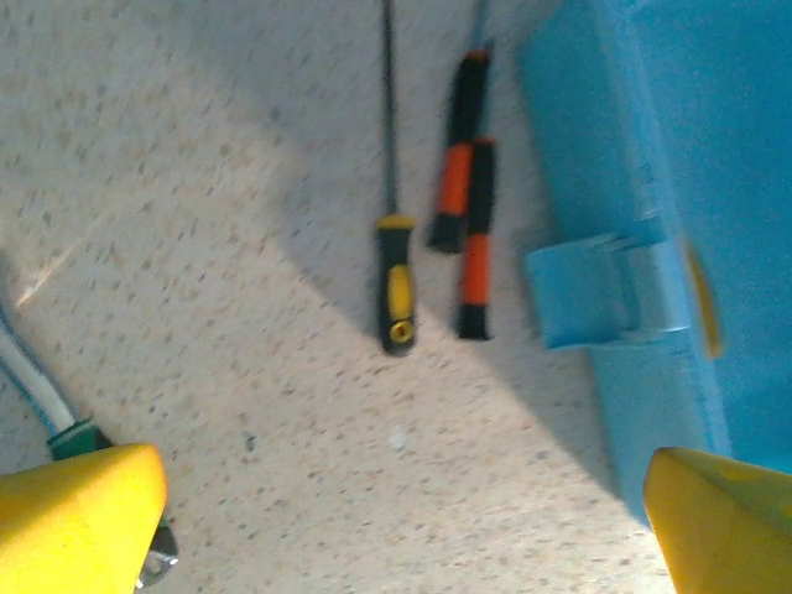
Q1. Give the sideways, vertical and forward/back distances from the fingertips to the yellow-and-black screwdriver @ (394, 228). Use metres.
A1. 0.004 metres to the left, 0.004 metres up and 0.131 metres forward to get there.

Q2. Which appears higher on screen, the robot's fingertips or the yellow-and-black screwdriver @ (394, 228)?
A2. In the picture, the yellow-and-black screwdriver @ (394, 228) appears higher than the robot's fingertips.

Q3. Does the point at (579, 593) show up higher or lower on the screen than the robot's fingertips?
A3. In the photo, the point at (579, 593) appears lower than the robot's fingertips.

